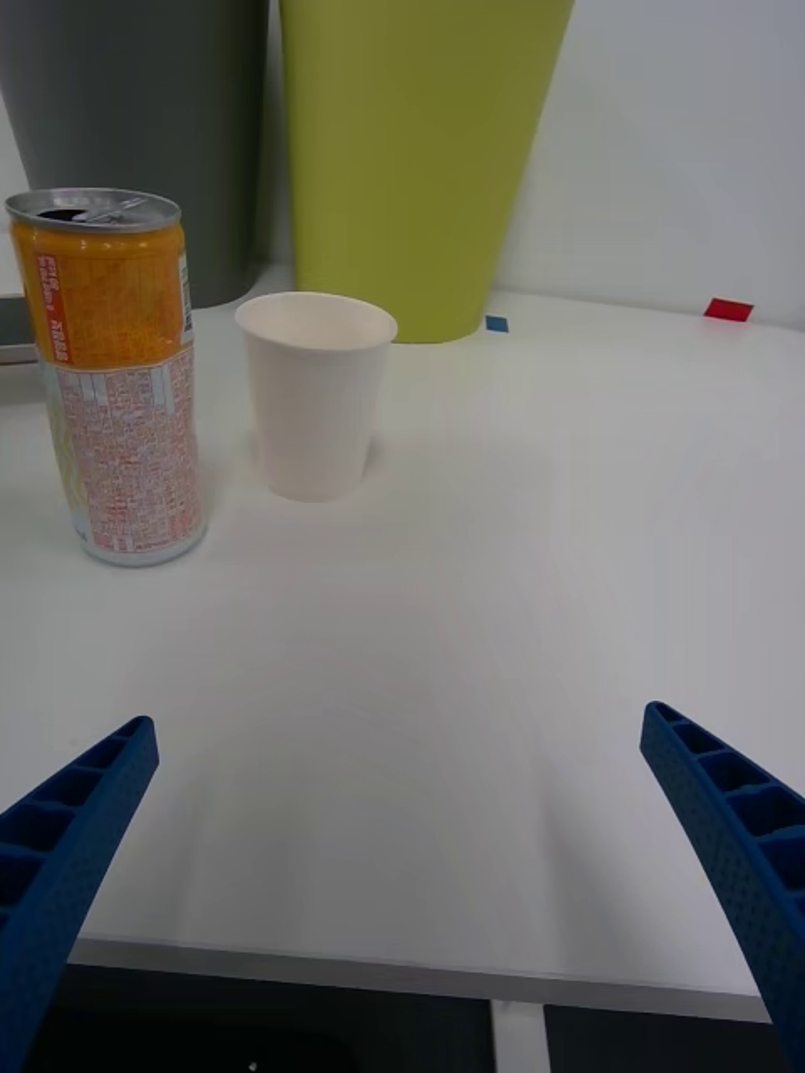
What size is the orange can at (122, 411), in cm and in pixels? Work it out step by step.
Actual size ≈ 13.8 cm
Edge pixels: (90, 188), (144, 565)
Size in pixels = √((144 - 90)² + (565 - 188)²) = 381 px
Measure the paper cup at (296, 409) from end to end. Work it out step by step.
Actual size ≈ 9.9 cm
Edge pixels: (277, 493), (323, 293)
Size in pixels = √((323 - 277)² + (493 - 293)²) = 205 px
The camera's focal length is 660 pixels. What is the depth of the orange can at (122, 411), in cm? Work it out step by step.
Depth = focal length × actual size / size in pixels = 660 × 13.8 / 381 = 23.9 cm
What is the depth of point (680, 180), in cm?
58.5
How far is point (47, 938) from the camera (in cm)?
9.1
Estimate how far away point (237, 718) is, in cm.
21.9
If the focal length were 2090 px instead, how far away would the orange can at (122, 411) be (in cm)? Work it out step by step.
Depth = focal length × actual size / size in pixels = 2090 × 13.8 / 381 = 75.7 cm
